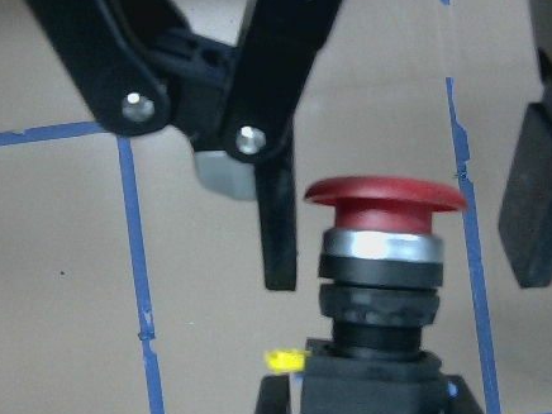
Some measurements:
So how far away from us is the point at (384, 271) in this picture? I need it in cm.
around 13.0 centimeters

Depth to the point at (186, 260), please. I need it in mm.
around 429 millimeters

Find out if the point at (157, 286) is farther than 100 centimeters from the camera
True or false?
false

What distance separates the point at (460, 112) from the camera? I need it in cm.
around 40.8 centimeters

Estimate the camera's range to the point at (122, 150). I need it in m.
around 0.433 meters

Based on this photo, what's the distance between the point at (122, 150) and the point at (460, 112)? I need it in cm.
around 24.3 centimeters

